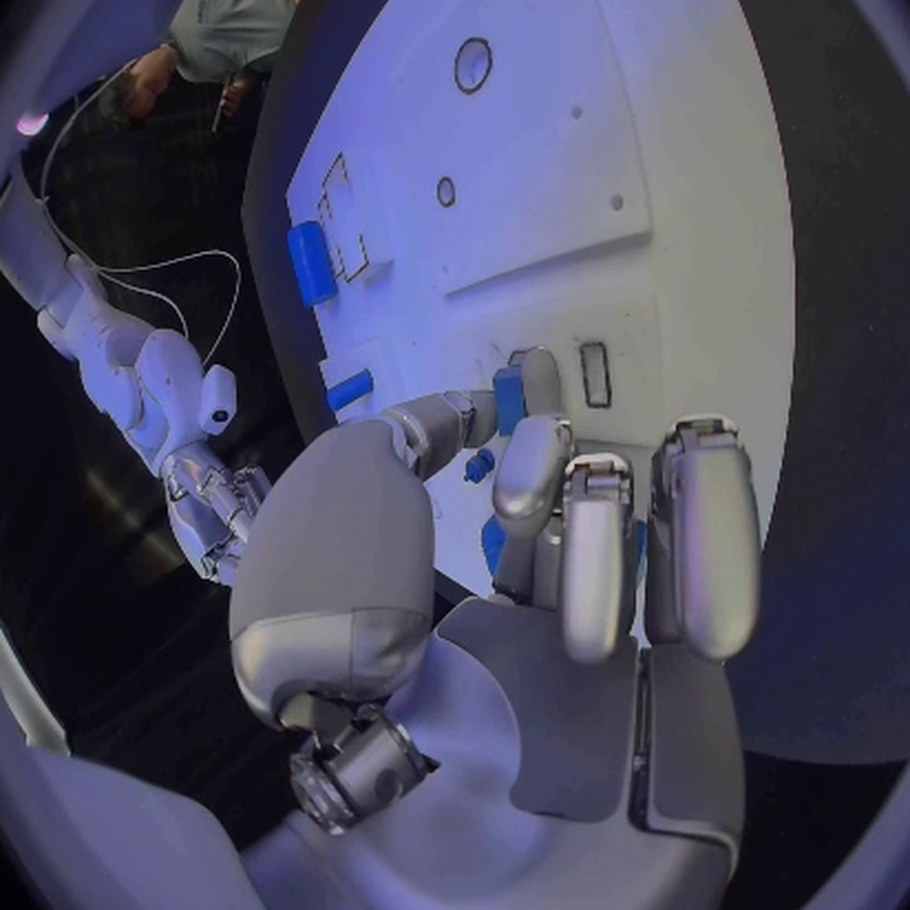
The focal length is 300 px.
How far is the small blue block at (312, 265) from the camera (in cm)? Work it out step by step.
True span ≈ 6.3 cm
Opposite edges: (301, 223), (321, 300)
Apparent span = √((321 − 301)² + (300 − 223)²) = 80 px
Distance = focal length × true span / apparent span = 300 × 6.3 / 80 = 23.6 cm
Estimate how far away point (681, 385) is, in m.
0.102
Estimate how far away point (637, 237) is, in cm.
9.4
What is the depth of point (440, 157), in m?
0.128
